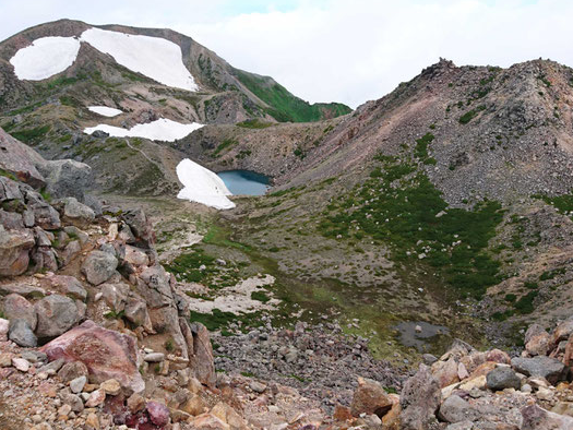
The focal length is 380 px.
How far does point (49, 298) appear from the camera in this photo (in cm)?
1402

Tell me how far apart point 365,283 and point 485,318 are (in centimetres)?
1556

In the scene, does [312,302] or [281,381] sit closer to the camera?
[281,381]

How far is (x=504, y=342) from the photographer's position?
41.0 metres

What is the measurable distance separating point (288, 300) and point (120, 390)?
36.3 metres

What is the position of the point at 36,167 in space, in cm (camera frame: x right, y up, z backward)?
(-1507, 286, -2332)

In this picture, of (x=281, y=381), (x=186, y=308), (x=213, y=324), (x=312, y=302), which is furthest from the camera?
(x=312, y=302)

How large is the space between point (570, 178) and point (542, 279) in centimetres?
2782

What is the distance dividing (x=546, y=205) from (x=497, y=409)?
179ft

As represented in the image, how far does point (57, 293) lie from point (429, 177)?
74.0 m

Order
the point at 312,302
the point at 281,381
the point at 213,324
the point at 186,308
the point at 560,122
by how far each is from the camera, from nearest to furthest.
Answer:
the point at 186,308 → the point at 281,381 → the point at 213,324 → the point at 312,302 → the point at 560,122

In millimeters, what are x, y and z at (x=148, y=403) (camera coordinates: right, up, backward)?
(-4589, -6297, -12901)

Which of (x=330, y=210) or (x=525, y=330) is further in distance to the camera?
(x=330, y=210)

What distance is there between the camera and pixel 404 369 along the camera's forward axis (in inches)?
1411

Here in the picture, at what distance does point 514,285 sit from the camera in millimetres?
48170

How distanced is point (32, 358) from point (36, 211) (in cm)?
855

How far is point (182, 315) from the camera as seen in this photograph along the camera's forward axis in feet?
68.4

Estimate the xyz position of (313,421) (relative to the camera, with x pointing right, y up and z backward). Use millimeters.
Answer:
(1388, -10452, -19420)

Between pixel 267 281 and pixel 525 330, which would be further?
pixel 267 281

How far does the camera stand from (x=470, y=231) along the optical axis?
2406 inches

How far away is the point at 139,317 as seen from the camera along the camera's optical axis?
1690 cm

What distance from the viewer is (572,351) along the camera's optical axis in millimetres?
18377

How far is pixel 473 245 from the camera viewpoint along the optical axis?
5854 cm
